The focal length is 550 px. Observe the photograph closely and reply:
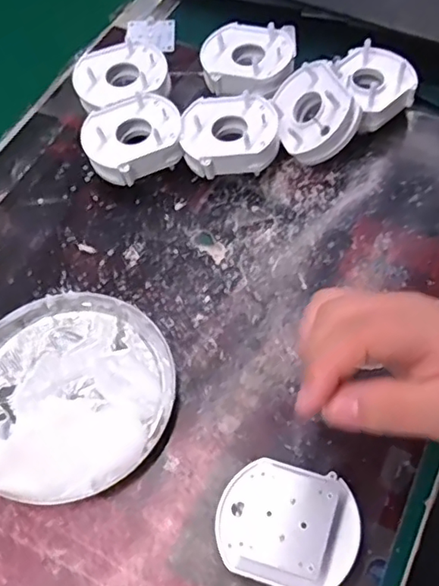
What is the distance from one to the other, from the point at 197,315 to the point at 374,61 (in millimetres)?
247

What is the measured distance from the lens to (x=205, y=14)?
0.52m

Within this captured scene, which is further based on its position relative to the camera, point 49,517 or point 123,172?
point 123,172

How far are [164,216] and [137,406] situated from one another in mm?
145

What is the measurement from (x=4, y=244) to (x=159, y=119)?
0.463 ft

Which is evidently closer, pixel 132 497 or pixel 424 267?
pixel 132 497

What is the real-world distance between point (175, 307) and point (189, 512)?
5.20 inches

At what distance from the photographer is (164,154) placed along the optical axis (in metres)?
0.40

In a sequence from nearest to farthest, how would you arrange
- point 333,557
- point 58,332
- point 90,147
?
point 333,557
point 58,332
point 90,147

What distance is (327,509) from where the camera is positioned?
252mm

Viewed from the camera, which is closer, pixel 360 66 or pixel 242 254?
pixel 242 254

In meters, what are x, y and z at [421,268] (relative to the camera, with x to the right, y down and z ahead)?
(0.138, -0.016, 0.368)

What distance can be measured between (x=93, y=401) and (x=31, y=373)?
0.05 m

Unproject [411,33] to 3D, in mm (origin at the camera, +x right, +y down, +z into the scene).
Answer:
(150, -200, 434)

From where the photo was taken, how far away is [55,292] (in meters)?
0.38

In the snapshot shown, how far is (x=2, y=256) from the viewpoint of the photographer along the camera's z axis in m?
0.40

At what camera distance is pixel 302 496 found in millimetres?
255

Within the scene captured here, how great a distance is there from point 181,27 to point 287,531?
44.2 cm

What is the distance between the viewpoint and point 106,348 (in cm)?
35.1

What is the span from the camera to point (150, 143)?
395mm

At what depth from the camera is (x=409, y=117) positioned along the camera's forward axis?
0.44 meters

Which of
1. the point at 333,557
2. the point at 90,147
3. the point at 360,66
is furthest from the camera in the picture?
the point at 360,66

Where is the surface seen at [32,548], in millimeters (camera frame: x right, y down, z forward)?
(-101, 139, 295)
